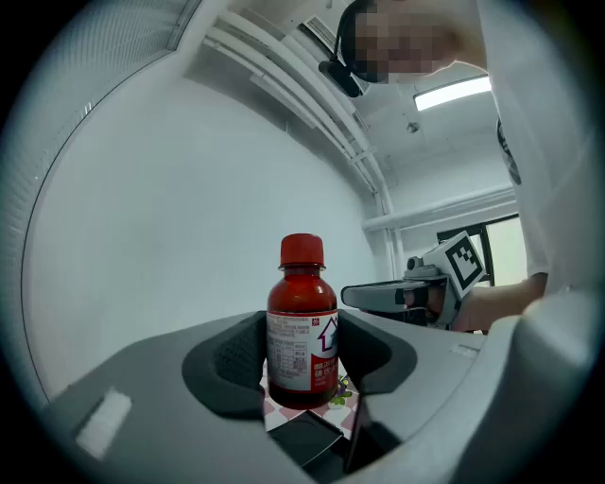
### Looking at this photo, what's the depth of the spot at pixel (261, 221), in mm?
Approx. 857 millimeters

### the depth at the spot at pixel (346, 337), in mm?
Approx. 92 millimeters

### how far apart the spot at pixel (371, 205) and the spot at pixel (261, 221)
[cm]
Approx. 245.0 centimeters

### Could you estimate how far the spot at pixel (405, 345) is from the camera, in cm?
Approx. 5.1 centimeters

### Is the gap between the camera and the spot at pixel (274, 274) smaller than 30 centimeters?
No

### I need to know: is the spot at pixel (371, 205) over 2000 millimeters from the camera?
Yes

